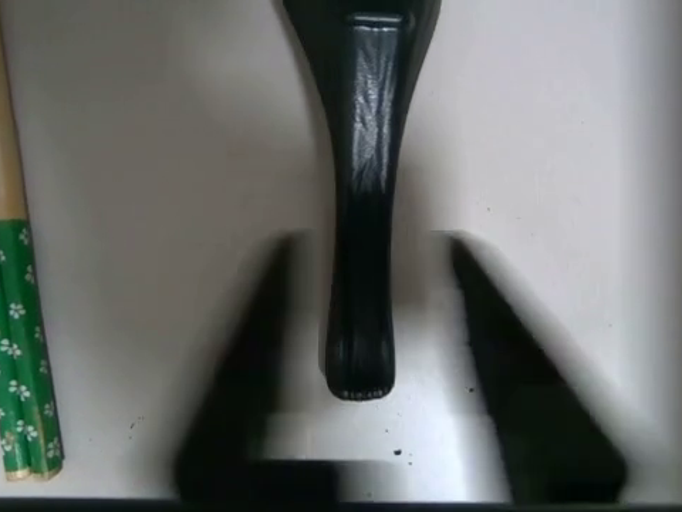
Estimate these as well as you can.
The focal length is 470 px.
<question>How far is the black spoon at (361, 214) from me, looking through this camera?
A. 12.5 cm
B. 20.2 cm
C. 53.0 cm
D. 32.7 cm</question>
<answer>A</answer>
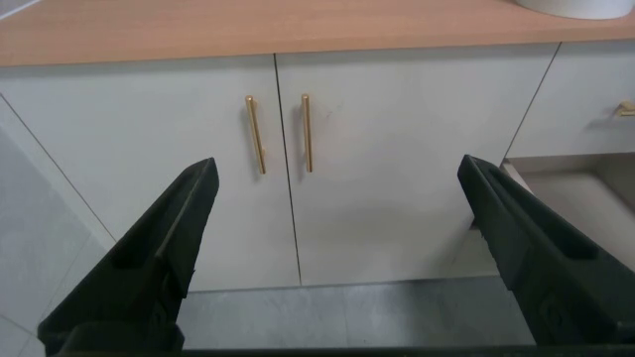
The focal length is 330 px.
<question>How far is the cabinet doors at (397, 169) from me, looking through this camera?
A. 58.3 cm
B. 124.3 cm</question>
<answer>A</answer>
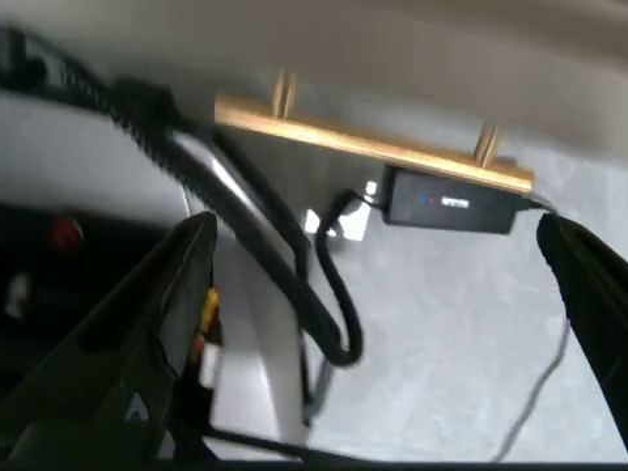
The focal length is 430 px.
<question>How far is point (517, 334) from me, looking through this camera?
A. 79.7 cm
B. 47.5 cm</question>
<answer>A</answer>
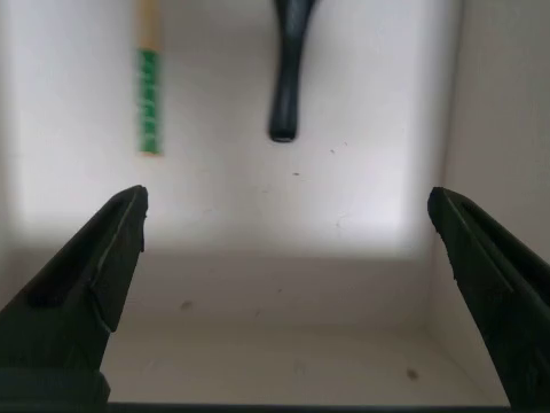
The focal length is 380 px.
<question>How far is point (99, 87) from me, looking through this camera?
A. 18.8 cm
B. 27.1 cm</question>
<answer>B</answer>
